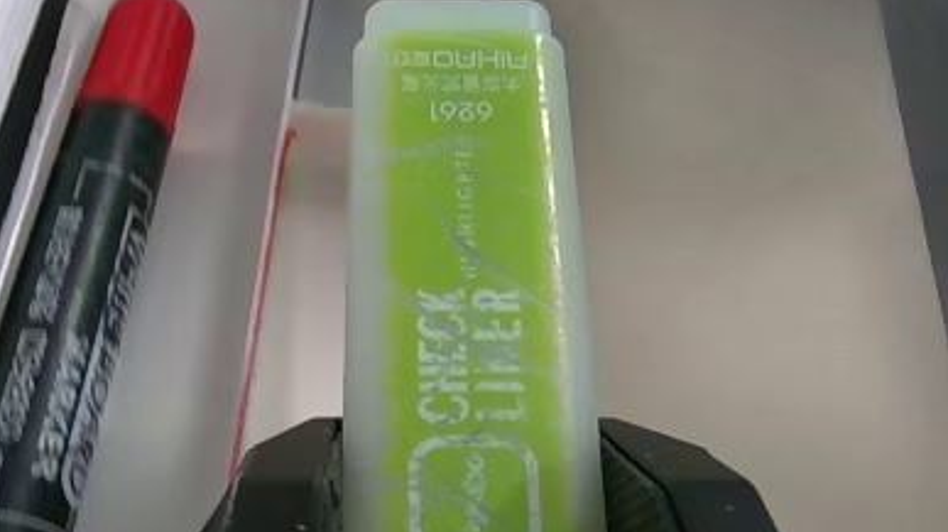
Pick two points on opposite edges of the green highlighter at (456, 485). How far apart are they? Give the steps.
Physical size ≈ 2.3 cm
Edges: (346, 485), (601, 485)
Apparent size = 601 - 346 = 255 px
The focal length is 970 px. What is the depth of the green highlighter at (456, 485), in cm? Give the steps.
Depth = focal length * physical size / apparent size = 970 * 2.3 / 255 = 8.7 cm
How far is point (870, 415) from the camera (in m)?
0.18
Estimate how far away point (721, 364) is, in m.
0.18
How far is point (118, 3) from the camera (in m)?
0.17
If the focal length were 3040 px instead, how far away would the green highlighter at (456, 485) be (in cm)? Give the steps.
Depth = focal length * physical size / apparent size = 3040 * 2.3 / 255 = 27.4 cm
